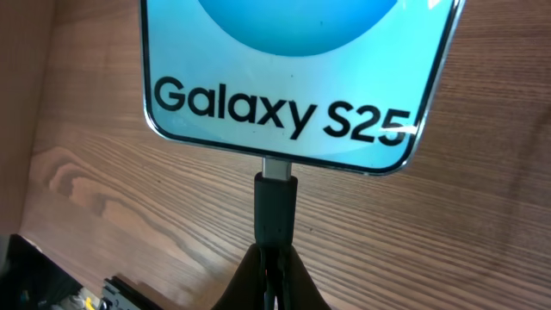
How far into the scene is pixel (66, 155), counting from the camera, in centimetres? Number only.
58.1

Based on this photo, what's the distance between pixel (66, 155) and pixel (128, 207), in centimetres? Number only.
23.9

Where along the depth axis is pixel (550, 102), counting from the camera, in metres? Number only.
0.221

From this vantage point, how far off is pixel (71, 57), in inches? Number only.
23.9

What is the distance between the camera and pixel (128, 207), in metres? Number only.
0.467

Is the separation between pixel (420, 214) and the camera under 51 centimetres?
Yes

